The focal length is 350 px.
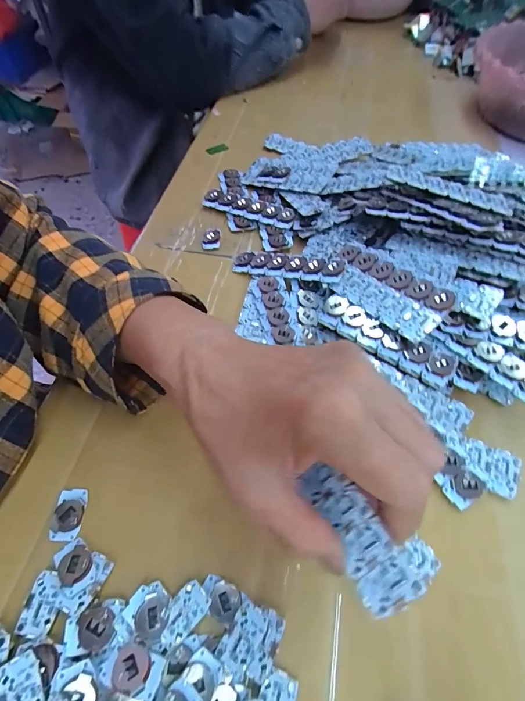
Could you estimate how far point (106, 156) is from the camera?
0.736m

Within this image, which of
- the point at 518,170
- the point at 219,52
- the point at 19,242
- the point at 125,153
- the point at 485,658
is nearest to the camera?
the point at 485,658

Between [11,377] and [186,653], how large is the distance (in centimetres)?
18.5

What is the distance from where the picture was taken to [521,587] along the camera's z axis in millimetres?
212

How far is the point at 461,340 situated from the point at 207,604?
0.797 ft

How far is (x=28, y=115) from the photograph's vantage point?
1.717 m

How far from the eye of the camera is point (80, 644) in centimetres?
18.3

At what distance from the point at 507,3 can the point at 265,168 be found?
0.635 meters

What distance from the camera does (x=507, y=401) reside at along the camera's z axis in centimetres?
27.0

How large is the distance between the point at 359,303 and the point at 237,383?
16.4cm

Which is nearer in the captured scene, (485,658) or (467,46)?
(485,658)

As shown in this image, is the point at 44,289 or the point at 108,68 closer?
the point at 44,289

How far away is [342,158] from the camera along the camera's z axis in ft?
1.347

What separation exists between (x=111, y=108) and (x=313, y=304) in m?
0.646

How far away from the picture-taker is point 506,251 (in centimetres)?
27.4

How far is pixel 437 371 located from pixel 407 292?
0.066 meters

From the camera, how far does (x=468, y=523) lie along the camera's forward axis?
0.745 ft

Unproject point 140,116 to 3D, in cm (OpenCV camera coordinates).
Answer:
(-22.3, -42.8, 64.2)

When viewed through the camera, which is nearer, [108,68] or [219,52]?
[219,52]

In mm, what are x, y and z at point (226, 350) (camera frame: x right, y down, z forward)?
(-19, 0, 183)

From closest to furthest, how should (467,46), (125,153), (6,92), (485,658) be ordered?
(485,658) → (467,46) → (125,153) → (6,92)

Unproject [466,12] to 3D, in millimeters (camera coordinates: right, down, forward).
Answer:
(371, -615, 638)

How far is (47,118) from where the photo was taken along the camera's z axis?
169.7 cm
